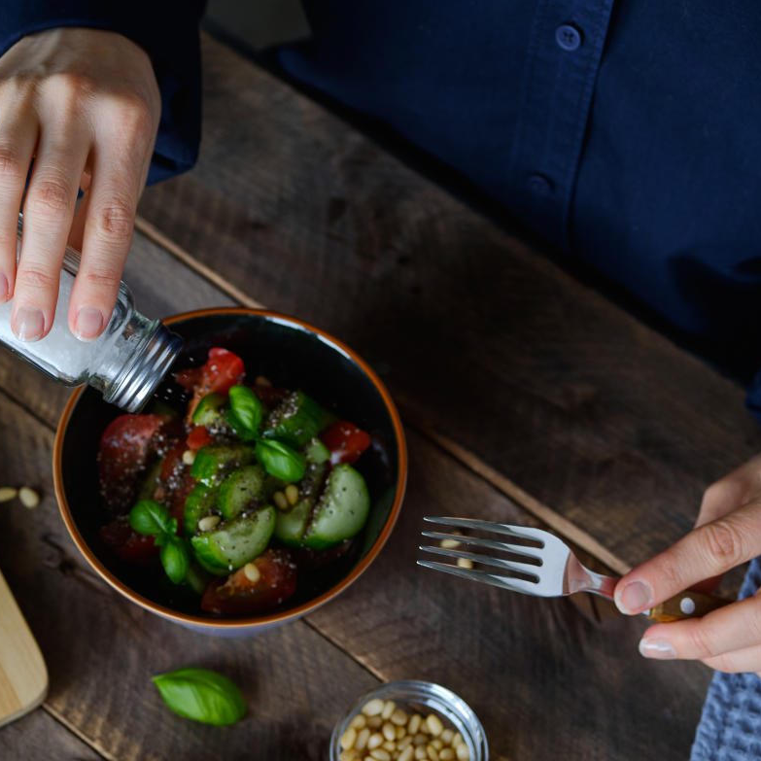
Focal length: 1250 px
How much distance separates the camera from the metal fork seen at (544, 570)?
0.518 m
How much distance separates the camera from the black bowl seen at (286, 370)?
0.578 m
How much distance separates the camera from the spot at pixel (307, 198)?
0.657 m
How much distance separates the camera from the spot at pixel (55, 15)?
0.535 m
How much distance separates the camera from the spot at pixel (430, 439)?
0.616 m
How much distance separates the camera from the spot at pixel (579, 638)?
0.585 m
